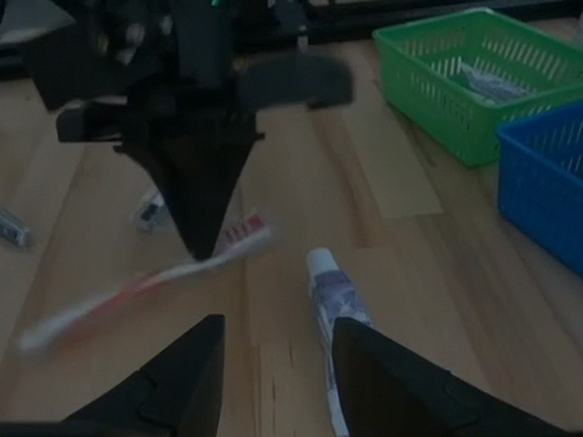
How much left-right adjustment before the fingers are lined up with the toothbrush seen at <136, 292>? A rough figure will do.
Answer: 76mm left
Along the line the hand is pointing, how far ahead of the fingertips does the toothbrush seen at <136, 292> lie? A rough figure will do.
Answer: around 154mm
